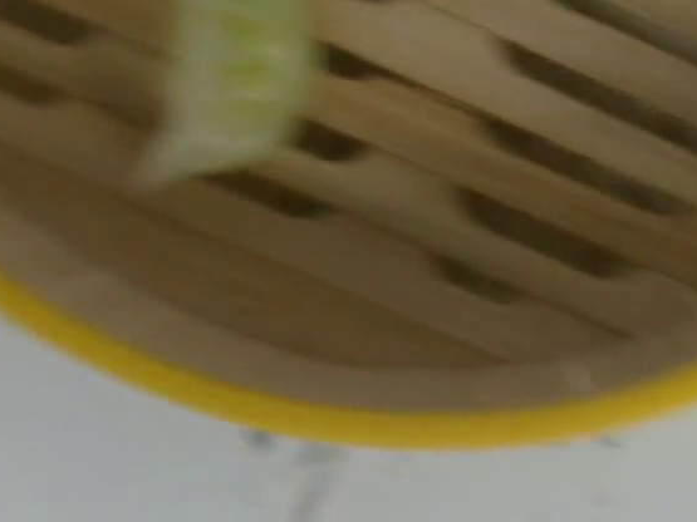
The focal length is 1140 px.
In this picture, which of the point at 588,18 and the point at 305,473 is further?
the point at 305,473

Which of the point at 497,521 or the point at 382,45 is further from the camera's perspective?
the point at 497,521

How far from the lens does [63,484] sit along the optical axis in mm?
262

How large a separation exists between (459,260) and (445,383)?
2.4 cm

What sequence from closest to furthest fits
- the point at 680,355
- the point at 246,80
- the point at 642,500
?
the point at 680,355, the point at 246,80, the point at 642,500

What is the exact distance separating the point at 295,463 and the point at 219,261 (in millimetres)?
59

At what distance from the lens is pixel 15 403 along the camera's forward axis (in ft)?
0.857

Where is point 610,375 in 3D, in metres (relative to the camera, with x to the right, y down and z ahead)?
(0.045, 0.020, 0.194)

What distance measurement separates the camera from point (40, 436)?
0.261m

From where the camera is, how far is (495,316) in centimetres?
21.0

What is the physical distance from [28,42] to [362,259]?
7.2 centimetres

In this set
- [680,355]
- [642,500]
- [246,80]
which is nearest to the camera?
[680,355]

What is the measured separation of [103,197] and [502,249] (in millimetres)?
74

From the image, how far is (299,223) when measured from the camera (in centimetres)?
21.5

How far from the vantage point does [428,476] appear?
24.9cm

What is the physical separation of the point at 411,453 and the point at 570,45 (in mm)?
97

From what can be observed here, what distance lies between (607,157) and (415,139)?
0.117ft

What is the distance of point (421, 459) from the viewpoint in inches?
9.80

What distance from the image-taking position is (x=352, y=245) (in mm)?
214

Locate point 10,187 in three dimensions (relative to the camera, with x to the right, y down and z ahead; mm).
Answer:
(-61, -14, 220)

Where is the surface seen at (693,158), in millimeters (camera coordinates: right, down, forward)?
(62, -19, 200)

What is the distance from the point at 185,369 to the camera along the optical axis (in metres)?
0.196
